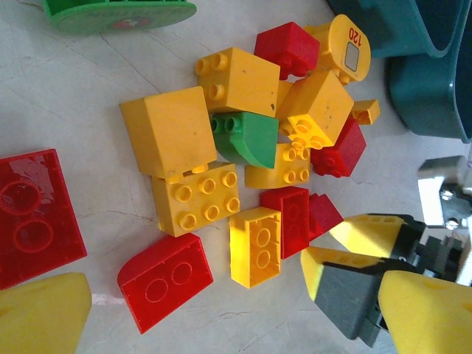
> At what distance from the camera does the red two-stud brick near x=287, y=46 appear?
0.180 metres
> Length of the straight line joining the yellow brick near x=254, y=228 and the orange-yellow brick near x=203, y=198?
0.045 metres
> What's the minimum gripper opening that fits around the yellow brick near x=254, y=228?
0.036 metres
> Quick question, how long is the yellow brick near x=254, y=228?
0.052 metres
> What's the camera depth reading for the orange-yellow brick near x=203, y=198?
0.165 metres
